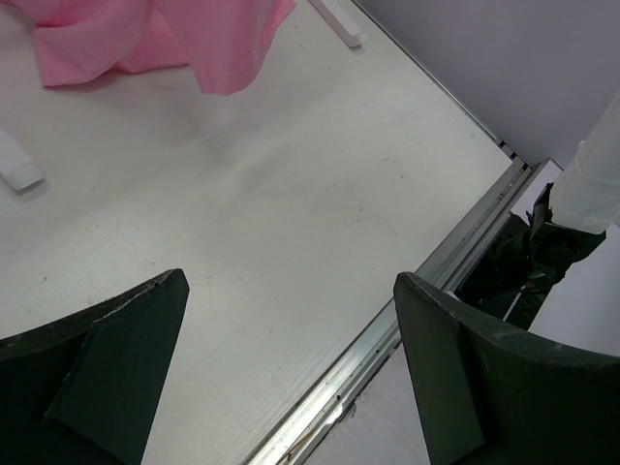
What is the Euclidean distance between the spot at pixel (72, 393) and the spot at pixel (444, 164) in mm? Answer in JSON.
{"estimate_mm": 608}

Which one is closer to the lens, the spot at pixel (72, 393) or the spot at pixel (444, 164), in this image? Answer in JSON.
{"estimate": "spot at pixel (72, 393)"}

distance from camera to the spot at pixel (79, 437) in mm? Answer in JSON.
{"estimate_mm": 81}

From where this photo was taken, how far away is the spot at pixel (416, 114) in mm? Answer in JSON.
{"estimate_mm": 629}

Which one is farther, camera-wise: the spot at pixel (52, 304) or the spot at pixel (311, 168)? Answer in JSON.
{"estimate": "spot at pixel (311, 168)"}

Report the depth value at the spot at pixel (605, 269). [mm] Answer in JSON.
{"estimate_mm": 631}

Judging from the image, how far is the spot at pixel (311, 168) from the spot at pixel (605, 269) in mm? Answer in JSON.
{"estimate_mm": 533}

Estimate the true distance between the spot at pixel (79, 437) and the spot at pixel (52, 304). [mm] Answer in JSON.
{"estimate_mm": 315}

